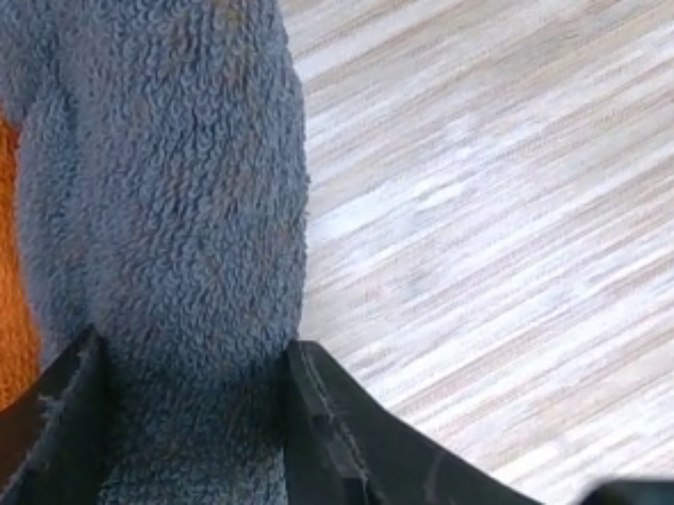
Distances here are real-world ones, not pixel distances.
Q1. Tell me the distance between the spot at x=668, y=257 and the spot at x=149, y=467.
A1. roughly 10.9 centimetres

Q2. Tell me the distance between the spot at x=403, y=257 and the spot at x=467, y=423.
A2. roughly 3.6 centimetres

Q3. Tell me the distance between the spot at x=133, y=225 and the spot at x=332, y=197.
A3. roughly 4.7 centimetres

